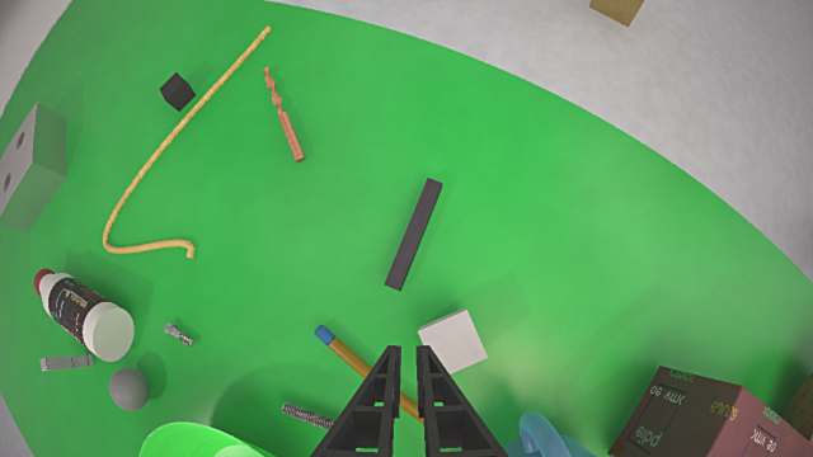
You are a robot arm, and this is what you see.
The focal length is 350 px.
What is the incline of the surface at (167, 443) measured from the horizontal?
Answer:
58 deg
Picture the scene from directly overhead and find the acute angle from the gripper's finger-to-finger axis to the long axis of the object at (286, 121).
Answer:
64 deg
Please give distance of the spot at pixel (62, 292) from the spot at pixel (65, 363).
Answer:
6.3 cm
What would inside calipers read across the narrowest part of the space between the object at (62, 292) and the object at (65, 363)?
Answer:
2.1 cm
